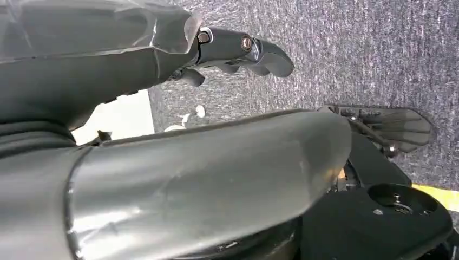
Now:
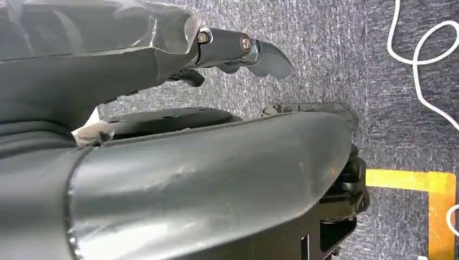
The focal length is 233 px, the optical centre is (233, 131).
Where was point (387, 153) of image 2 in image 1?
out of view
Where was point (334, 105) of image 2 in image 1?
[405, 111]
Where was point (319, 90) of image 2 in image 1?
[388, 92]
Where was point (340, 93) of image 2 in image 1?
[416, 98]
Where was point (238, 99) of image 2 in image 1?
[289, 95]
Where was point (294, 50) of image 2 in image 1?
[359, 43]
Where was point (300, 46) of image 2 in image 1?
[368, 39]
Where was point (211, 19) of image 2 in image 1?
[263, 6]
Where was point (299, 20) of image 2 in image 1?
[368, 7]
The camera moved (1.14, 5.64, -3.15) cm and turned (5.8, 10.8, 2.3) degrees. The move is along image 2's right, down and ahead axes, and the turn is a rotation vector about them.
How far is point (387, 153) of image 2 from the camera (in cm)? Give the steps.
Same point in image 1: out of view, so can't triangulate
Depth by eye ≈ 49.9 cm
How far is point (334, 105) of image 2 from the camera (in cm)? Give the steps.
Same point in image 1: (405, 111)
Lens distortion: small
Without the rotation = (405, 111) rotated by (-5.8, -10.8, -2.3) degrees = (344, 130)
Parallax in y = 130 − 105 = 25 px
Pixels from centre = 130 − 131 = -1 px
Depth = (focal length × move down − pixels from centre × move ahead) / parallax = (233 × 5.64 − (-1) × (-3.15)) / 25 = (1314.12 − 3.15) / 25 = 1310.97 / 25 = 52.4 cm
